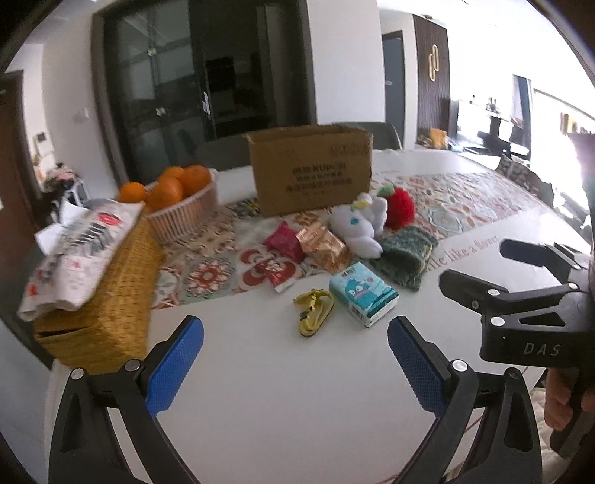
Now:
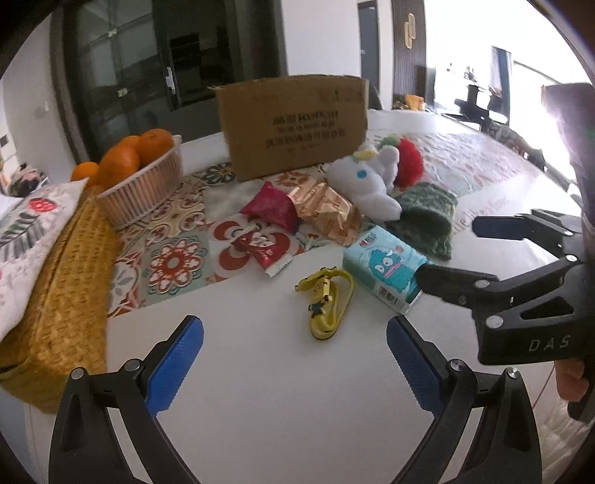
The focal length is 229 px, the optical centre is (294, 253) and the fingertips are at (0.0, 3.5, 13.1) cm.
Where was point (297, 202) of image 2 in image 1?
[303, 241]
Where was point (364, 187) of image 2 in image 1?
[356, 231]
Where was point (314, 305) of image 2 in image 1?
[303, 312]
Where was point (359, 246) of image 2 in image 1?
[340, 276]
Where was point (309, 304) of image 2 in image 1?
[300, 312]
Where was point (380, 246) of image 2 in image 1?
[356, 277]
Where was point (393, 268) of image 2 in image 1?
[361, 293]
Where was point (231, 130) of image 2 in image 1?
[259, 175]
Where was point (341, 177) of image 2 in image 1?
[339, 222]
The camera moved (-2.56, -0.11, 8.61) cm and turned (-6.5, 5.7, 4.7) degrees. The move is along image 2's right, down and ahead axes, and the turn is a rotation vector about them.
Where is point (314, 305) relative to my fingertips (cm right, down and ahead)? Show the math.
Match in image 1: (303, 312)
Lens distortion: small
With the camera's turn undone = (303, 312) rotated by (6.5, -5.7, -4.7) degrees = (284, 285)
Shift in x = 284 - 314 = -30 px
Pixels from centre = 284 - 294 = -10 px
Depth = (focal length * move right - pixels from centre * move ahead) / shift = (229 * (-2.56) - (-10) * 8.61) / (-30) = (-586.24 - (-86.1)) / (-30) = -500.14 / (-30) = 16.7 cm
Right of the camera = (x - centre x) * depth / focal length = (314 - 294) * 16.7 / 229 = 1.5 cm
Down from the camera = (y - centre y) * depth / focal length = (305 - 253) * 16.7 / 229 = 3.8 cm
Offset = (right, down, depth) - fingertips = (1.5, 3.8, 16.7) - (0.0, 3.5, 13.1) = (1.5, 0.3, 3.6) cm
Between the fingers? no
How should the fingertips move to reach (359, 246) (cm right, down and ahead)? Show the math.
Match in image 1: (340, 276)
Lens distortion: small
With the camera's turn undone = (340, 276) rotated by (6.5, -5.7, -4.7) degrees = (317, 247)
Shift in x = 317 - 359 = -42 px
Pixels from centre = 317 - 294 = 23 px
Depth = (focal length * move right - pixels from centre * move ahead) / shift = (229 * (-2.56) - 23 * 8.61) / (-42) = (-586.24 - 198.03) / (-42) = -784.27 / (-42) = 18.7 cm
Right of the camera = (x - centre x) * depth / focal length = (359 - 294) * 18.7 / 229 = 5.3 cm
Down from the camera = (y - centre y) * depth / focal length = (246 - 253) * 18.7 / 229 = -0.6 cm
Offset = (right, down, depth) - fingertips = (5.3, -0.6, 18.7) - (0.0, 3.5, 13.1) = (5.3, -4.1, 5.6) cm
Between the fingers? no
